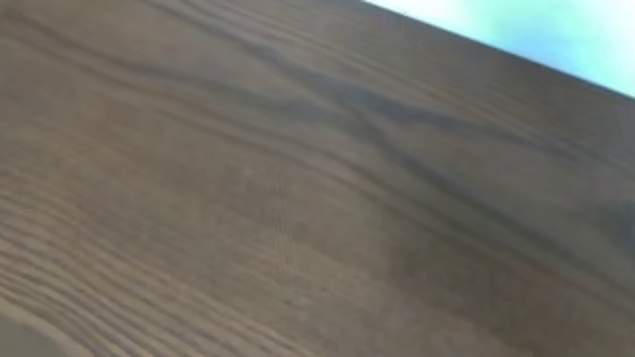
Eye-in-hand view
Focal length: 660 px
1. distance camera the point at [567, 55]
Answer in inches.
It's about 19.5 in away.
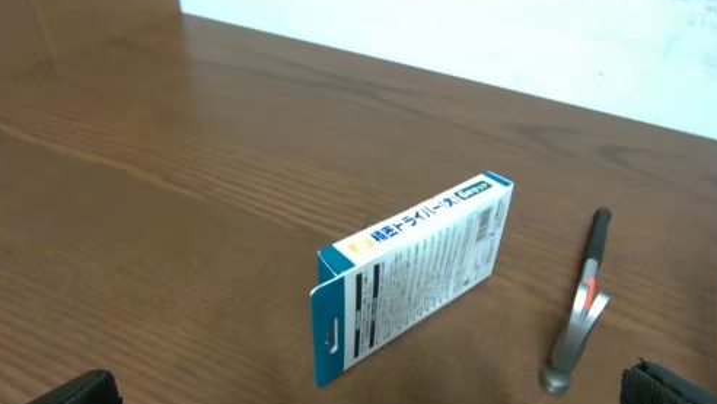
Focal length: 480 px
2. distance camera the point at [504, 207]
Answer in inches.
It's about 11.5 in away.
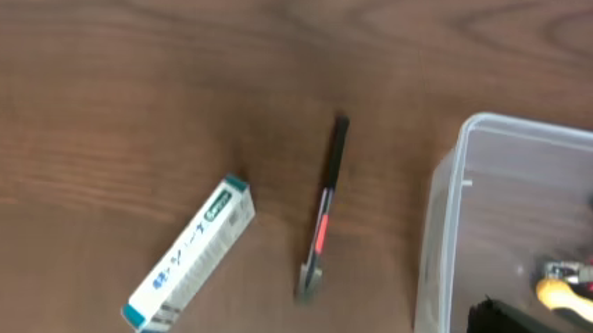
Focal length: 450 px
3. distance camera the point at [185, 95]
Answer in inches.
It's about 18.2 in away.
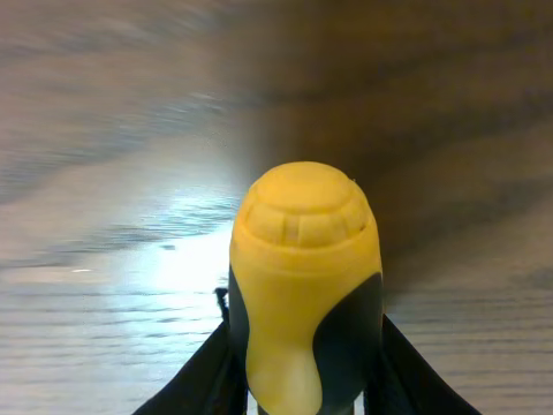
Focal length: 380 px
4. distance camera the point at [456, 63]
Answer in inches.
It's about 3.0 in away.
